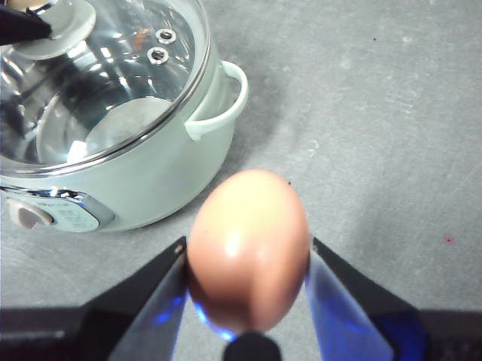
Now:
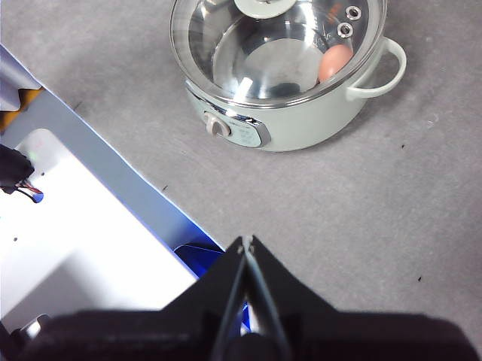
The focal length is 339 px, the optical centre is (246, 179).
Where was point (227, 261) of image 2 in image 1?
on the gripper
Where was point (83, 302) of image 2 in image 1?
out of view
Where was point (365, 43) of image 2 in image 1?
[194, 67]
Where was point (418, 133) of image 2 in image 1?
[302, 165]
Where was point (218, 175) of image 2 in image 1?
[66, 282]
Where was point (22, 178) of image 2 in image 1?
out of view
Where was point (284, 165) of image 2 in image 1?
[155, 243]
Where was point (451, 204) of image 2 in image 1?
[362, 237]
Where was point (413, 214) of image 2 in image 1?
hidden
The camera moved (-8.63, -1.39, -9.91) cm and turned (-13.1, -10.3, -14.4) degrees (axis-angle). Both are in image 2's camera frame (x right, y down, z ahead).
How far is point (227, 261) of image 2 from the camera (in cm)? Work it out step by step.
In image 1: it moves with the camera, so can't triangulate
Estimated depth ≈ 10.5 cm
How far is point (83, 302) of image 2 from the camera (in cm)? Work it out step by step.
In image 1: out of view, so can't triangulate
Estimated depth ≈ 46.4 cm
